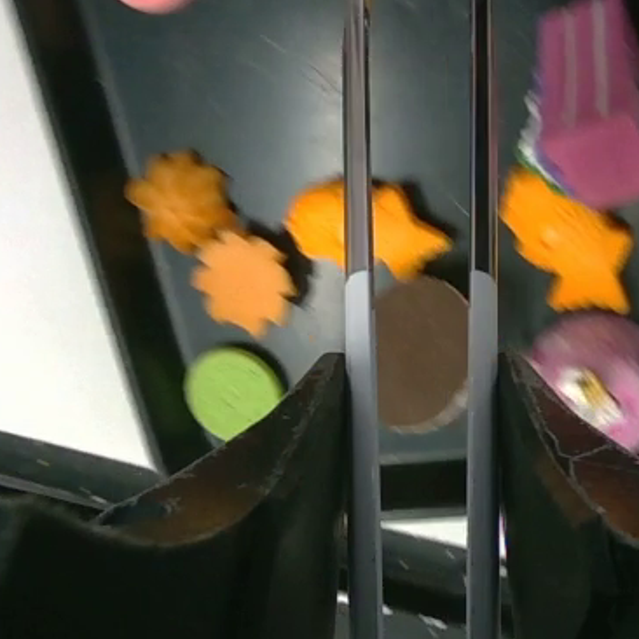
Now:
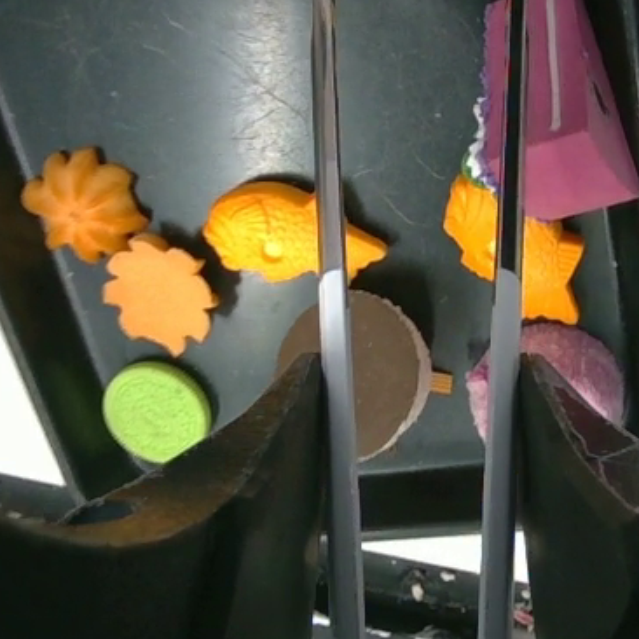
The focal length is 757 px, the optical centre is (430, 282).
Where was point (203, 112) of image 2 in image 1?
[289, 118]
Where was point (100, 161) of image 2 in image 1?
[196, 162]
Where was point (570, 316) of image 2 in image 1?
[620, 305]
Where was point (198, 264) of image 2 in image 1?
[279, 253]
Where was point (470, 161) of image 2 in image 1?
[527, 152]
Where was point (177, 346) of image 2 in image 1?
[256, 330]
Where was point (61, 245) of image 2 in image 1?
[158, 236]
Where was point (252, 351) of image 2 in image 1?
[322, 336]
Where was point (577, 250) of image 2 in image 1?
[625, 239]
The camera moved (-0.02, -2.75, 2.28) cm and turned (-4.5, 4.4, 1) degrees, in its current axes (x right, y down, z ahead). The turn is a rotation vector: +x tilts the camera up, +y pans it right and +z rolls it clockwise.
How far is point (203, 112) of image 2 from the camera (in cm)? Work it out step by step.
In image 1: (289, 118)
Lens distortion: small
With the camera's turn undone = (289, 118) rotated by (4.5, -4.4, -1) degrees = (221, 54)
Parallax in y = 54 − 112 = -58 px
Pixels from centre = 54 − 282 = -228 px
Depth = (focal length × move down − pixels from centre × move ahead) ÷ parallax = (757 × (-2.75) − (-228) × 2.28) ÷ (-58) = (-2081.75 − (-519.84)) ÷ (-58) = -1561.91 ÷ (-58) = 26.9 cm
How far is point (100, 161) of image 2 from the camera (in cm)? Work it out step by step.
In image 1: (196, 162)
Lens distortion: small
With the camera's turn undone = (196, 162) rotated by (4.5, -4.4, -1) degrees = (124, 101)
Parallax in y = 101 − 161 = -60 px
Pixels from centre = 101 − 282 = -181 px
Depth = (focal length × move down − pixels from centre × move ahead) ÷ parallax = (757 × (-2.75) − (-181) × 2.28) ÷ (-60) = (-2081.75 − (-412.68)) ÷ (-60) = -1669.07 ÷ (-60) = 27.8 cm
